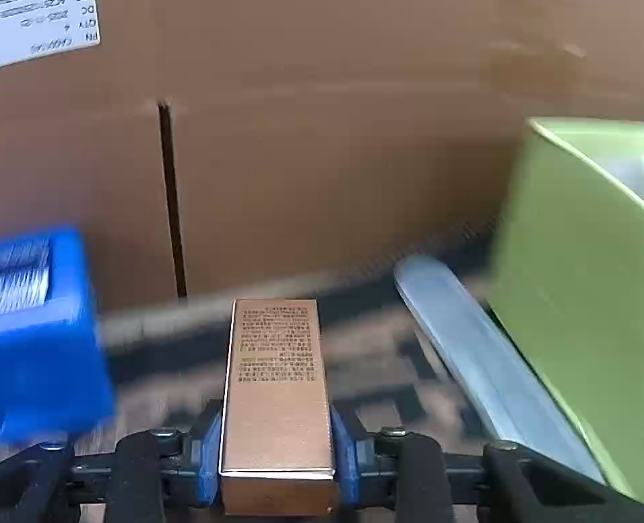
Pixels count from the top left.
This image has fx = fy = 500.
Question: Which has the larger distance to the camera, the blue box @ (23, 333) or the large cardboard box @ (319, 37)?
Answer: My answer is the large cardboard box.

